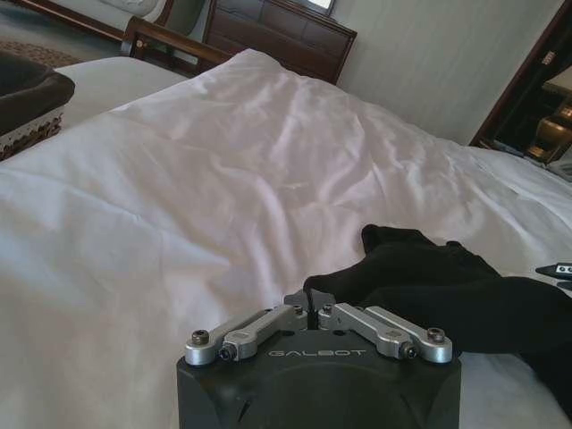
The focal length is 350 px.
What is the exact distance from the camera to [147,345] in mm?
238

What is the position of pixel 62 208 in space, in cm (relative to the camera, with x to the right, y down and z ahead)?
(-18.6, -0.9, 28.7)

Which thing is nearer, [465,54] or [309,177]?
[309,177]

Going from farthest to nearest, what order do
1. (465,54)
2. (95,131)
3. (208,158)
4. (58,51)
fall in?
(465,54), (58,51), (208,158), (95,131)

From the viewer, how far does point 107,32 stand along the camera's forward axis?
8.348 ft

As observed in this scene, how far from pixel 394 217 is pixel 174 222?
37.2cm

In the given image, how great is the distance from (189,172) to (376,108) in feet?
4.077

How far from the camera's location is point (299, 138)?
74.4 centimetres

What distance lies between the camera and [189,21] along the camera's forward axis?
2.870 m

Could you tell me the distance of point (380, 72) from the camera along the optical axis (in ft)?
10.765

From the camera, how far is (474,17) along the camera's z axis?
3.021m

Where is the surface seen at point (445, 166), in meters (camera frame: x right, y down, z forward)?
(0.491, -0.165, 1.096)

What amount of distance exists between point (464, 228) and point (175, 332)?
0.579 m

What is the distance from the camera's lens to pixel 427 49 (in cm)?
316.3

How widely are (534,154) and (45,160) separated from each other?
2.717 meters

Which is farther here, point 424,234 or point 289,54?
point 289,54

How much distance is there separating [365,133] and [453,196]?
32.5 cm

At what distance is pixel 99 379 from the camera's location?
0.680ft

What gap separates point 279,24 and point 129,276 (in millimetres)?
2908

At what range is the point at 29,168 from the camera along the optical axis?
1.006 feet

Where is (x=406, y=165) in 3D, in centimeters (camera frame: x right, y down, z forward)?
(29.2, -13.3, 87.2)

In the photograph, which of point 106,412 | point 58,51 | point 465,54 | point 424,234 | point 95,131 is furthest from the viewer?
point 465,54

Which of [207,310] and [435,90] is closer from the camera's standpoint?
[207,310]
